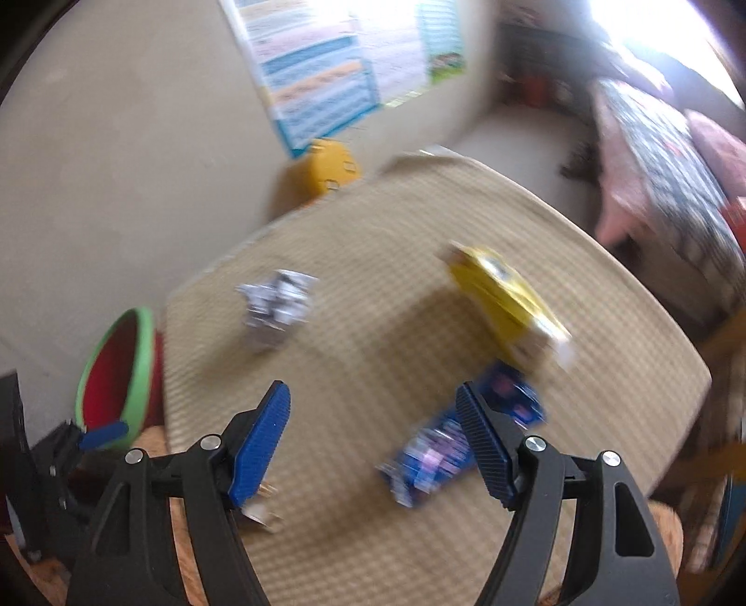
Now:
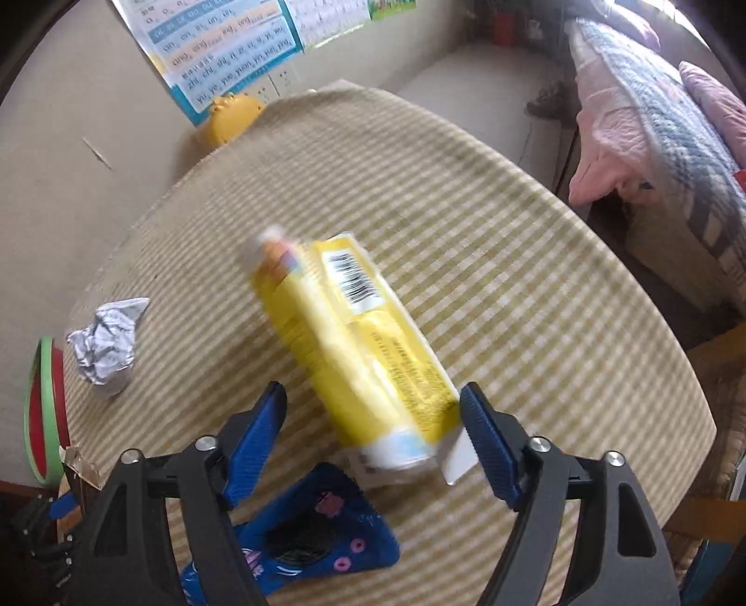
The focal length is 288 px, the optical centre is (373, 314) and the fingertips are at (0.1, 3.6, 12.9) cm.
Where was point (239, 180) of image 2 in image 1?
[390, 209]
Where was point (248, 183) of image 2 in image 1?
[399, 213]
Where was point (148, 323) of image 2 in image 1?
[314, 293]
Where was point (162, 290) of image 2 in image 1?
[328, 271]
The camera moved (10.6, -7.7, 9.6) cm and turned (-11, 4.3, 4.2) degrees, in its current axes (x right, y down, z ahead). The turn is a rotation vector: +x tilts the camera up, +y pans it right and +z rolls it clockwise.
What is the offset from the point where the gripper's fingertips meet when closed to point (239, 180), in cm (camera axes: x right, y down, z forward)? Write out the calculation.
In image 1: (390, 209)
Lens distortion: too large to triangulate
Depth ≈ 22.4 cm
Right of the camera ≈ -12.4 cm
Down from the camera ≈ -12.4 cm
Offset = (right, down, depth) - fingertips = (-12.4, -12.4, 22.4) - (0.1, 3.6, 12.9) = (-12.5, -16.0, 9.5) cm
Is that point where the fingertips would close? no
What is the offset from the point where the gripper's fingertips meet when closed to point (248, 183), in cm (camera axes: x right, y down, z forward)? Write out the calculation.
In image 1: (399, 213)
Lens distortion: too large to triangulate
Depth ≈ 21.9 cm
Right of the camera ≈ -11.1 cm
Down from the camera ≈ -11.6 cm
Offset = (right, down, depth) - fingertips = (-11.1, -11.6, 21.9) - (0.1, 3.6, 12.9) = (-11.2, -15.2, 9.0) cm
Is that point where the fingertips would close? no
